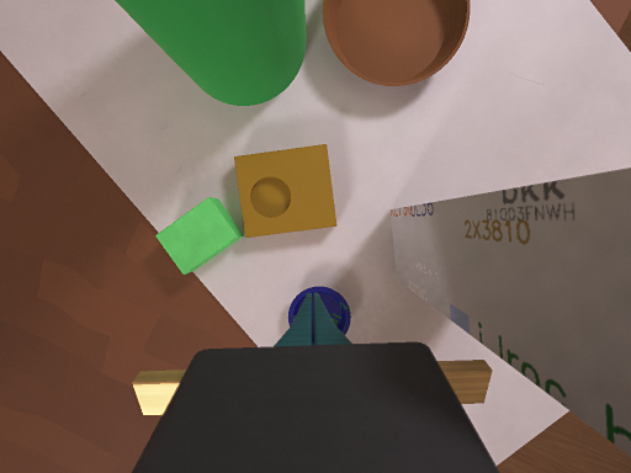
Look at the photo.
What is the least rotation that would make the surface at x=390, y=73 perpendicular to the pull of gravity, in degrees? 0
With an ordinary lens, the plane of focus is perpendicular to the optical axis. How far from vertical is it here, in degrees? 87
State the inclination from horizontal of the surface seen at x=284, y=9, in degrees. 89
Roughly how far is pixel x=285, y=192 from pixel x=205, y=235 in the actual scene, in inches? 3
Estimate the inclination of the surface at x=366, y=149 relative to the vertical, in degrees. 90
